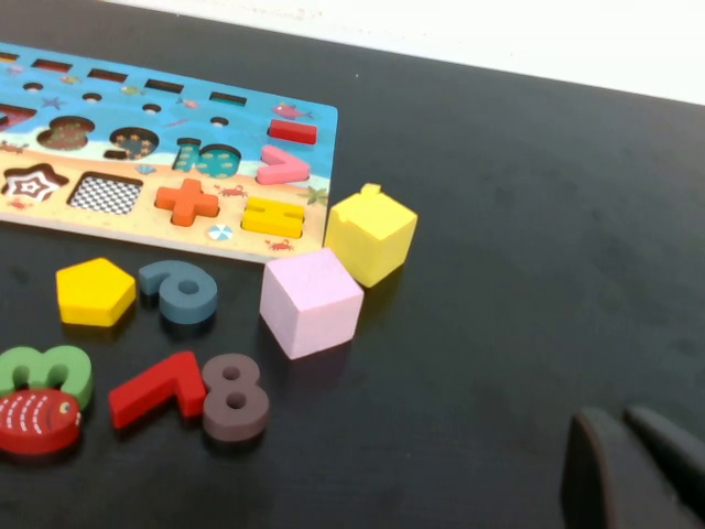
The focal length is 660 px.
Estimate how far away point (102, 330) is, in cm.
27.1
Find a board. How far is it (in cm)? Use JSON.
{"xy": [248, 119], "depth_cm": 41.2}
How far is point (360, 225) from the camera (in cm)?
30.9
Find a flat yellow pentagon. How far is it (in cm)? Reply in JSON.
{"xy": [95, 291], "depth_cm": 27.1}
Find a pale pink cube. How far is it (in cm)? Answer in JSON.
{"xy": [312, 300], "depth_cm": 26.7}
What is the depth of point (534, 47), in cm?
59.5
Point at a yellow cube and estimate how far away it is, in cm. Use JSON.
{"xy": [372, 233], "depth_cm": 30.7}
